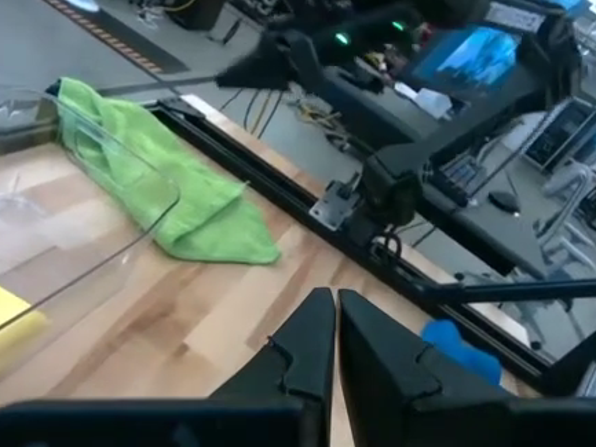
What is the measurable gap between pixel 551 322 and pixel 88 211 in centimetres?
286.2

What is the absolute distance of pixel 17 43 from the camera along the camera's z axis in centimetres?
247.1

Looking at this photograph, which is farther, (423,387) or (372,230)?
(372,230)

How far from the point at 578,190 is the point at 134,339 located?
368.2 centimetres

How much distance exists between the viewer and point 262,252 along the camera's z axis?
55.4 cm

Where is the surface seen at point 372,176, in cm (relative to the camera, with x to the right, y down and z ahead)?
(10.2, -6.5, 62.0)

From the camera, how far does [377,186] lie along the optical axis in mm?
615

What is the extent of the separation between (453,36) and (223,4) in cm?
384.5

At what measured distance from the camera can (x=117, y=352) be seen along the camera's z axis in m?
0.350

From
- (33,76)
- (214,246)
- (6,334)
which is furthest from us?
(33,76)

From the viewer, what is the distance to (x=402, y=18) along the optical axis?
0.448 m

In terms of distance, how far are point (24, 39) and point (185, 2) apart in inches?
68.21

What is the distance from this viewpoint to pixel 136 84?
2.844 metres

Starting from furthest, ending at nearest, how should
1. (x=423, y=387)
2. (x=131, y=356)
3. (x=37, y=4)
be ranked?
(x=37, y=4), (x=131, y=356), (x=423, y=387)

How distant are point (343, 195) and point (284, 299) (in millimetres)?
308

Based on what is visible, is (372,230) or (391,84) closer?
(372,230)

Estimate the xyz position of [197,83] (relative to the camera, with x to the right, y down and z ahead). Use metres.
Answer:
(-0.730, -1.016, 3.232)

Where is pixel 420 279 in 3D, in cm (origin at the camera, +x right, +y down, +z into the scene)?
(18.5, 8.5, 67.4)

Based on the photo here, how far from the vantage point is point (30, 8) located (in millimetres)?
2905

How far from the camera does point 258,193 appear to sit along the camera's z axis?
67.6 cm

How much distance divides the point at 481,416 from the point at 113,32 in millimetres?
3698

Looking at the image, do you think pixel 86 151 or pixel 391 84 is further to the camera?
pixel 391 84

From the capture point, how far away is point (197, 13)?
403.8 cm
